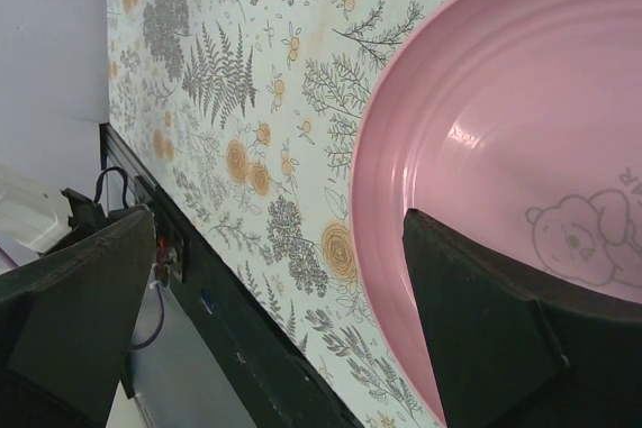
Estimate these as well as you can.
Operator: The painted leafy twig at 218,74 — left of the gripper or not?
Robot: yep
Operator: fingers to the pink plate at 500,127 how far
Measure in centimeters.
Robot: about 10.0 centimeters
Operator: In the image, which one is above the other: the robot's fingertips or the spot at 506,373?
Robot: the robot's fingertips
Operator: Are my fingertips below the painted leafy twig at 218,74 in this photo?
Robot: yep
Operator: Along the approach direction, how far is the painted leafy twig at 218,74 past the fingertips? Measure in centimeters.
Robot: about 24.5 centimeters
